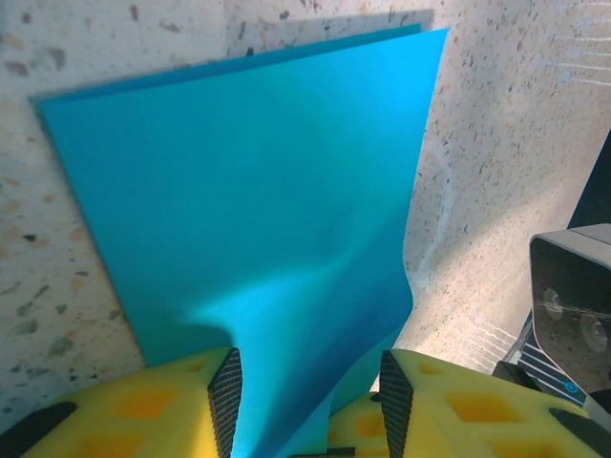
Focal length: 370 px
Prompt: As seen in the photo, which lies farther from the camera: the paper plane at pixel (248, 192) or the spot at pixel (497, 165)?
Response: The spot at pixel (497, 165), I'd say.

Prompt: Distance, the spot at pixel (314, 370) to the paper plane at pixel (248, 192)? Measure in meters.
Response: That's roughly 0.078 meters.

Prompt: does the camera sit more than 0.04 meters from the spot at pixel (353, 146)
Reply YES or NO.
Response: YES

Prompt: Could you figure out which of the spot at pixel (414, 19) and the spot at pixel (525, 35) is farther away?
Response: The spot at pixel (525, 35) lies farther out.

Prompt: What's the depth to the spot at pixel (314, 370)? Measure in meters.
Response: Its depth is about 0.128 meters.

